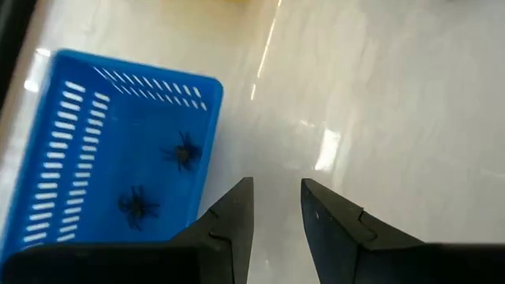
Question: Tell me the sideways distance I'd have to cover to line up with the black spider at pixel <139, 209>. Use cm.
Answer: 10.6 centimetres left.

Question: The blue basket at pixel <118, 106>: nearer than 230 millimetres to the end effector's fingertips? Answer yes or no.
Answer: Yes.

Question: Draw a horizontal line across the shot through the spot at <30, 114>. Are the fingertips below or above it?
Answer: Below.

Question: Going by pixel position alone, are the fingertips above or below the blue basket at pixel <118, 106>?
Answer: Below.

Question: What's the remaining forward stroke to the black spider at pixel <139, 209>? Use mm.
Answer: 82 millimetres.

